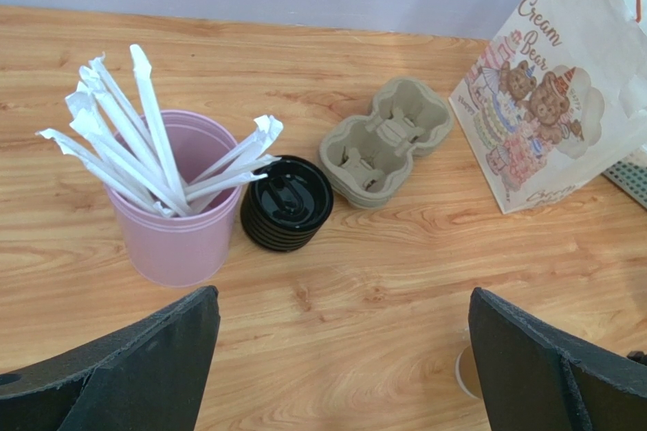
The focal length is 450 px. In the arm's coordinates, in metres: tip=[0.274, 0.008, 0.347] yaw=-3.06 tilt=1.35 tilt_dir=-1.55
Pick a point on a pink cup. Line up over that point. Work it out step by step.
Pink cup: pixel (173, 242)
Where the gripper would land: (248, 410)
Gap right in the picture: about -0.085 m
Gap up in the picture: about 0.115 m
Picture right, in the arm's axes = (cos(yaw), sin(yaw)) = (cos(-3.06), sin(-3.06)) = (-0.997, -0.082)
Picture up, in the arm's axes = (-sin(yaw), cos(yaw)) = (0.082, -0.997)
Move = gap right * picture right + gap up * picture up = -0.085 * (-0.997, -0.082) + 0.115 * (0.082, -0.997) = (0.094, -0.108) m
Target = tip + move = (0.274, 0.008) + (0.094, -0.108) = (0.368, -0.100) m
Distance to move = sqrt(0.094^2 + (-0.108)^2) = 0.143 m
Lined up to begin with (within 0.02 m)? 0.143 >= 0.02, so no
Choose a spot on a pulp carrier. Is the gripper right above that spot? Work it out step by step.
Pulp carrier: pixel (385, 143)
Where the gripper would land: (248, 410)
Gap right in the picture: about 0.128 m
Gap up in the picture: about 0.313 m
Picture right, in the arm's axes = (cos(yaw), sin(yaw)) = (cos(-3.06), sin(-3.06)) = (-0.997, -0.082)
Picture up, in the arm's axes = (-sin(yaw), cos(yaw)) = (0.082, -0.997)
Move = gap right * picture right + gap up * picture up = 0.128 * (-0.997, -0.082) + 0.313 * (0.082, -0.997) = (-0.102, -0.323) m
Target = tip + move = (0.274, 0.008) + (-0.102, -0.323) = (0.172, -0.315) m
Distance to move = sqrt((-0.102)^2 + (-0.323)^2) = 0.339 m
Lined up (within 0.02 m)? 0.339 >= 0.02, so no
